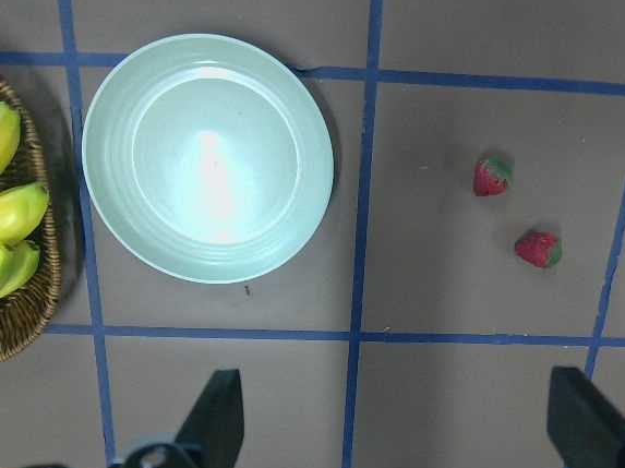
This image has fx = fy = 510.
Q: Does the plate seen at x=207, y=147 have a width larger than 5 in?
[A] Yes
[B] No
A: A
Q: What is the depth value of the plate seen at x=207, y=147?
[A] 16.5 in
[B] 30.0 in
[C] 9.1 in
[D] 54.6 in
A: A
